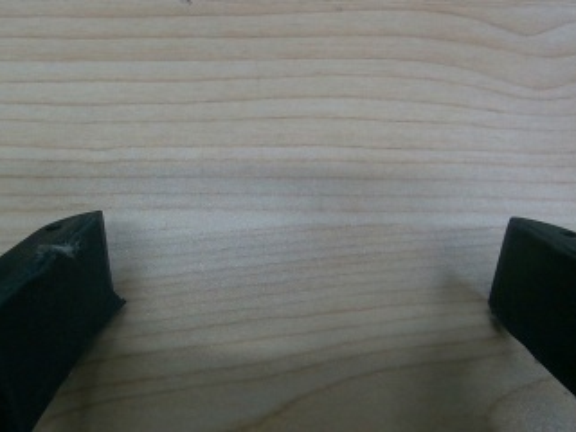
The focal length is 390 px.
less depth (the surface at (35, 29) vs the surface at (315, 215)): the surface at (315, 215)
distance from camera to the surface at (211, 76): 13cm
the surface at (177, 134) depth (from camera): 12cm
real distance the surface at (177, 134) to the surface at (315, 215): 5cm
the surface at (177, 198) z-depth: 11cm
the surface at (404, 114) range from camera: 13cm
